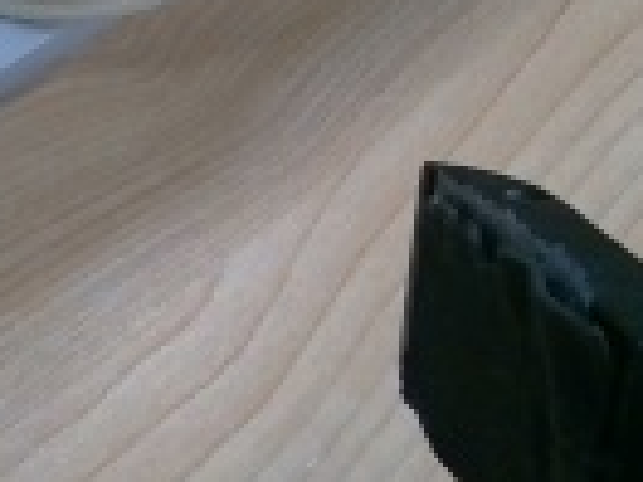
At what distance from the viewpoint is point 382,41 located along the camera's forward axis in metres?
0.229

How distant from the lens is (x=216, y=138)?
0.656ft

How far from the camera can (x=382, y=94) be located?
0.733 feet

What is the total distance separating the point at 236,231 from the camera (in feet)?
0.637

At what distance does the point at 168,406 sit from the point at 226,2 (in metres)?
0.085

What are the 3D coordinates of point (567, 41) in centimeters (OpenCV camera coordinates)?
(5.3, -4.5, 25.6)

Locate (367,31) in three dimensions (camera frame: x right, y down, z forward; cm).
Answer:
(0.9, -4.4, 22.8)

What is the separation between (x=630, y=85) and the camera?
0.853 ft

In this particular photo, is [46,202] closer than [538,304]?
No

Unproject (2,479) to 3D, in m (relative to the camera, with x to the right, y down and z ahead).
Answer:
(-0.048, 0.037, 0.156)

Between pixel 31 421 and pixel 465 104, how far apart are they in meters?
0.117

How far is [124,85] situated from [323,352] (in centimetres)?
6.1

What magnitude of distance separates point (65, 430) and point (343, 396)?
5.2 cm

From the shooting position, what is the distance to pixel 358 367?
19.6 cm

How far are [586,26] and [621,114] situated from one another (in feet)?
0.074

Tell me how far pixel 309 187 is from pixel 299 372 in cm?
3.7

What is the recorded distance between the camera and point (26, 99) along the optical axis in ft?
0.600

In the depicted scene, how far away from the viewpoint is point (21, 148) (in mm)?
179

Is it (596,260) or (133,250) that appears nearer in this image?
(596,260)

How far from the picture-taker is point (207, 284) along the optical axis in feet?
0.614
